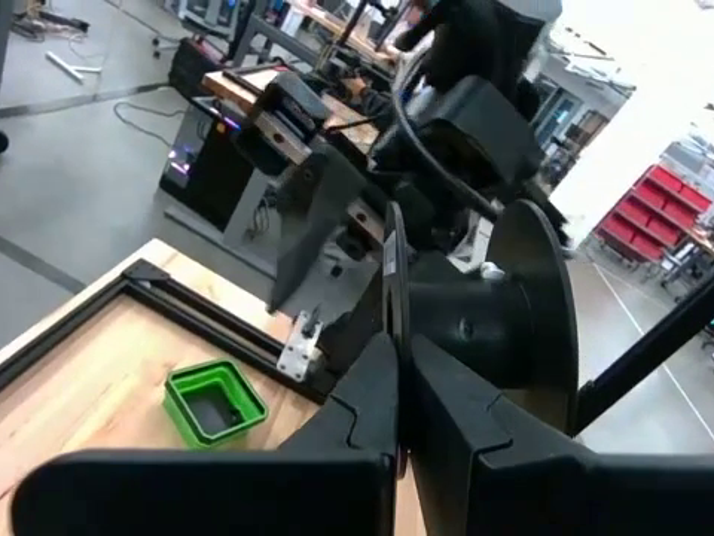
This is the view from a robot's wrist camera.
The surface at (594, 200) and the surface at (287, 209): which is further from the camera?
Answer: the surface at (594, 200)
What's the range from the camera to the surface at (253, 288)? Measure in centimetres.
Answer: 240 centimeters
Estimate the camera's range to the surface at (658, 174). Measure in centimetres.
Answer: 509 centimeters
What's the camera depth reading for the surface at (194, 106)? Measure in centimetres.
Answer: 251 centimeters
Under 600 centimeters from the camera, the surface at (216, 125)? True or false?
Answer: true
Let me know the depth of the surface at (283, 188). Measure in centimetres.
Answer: 26 centimeters
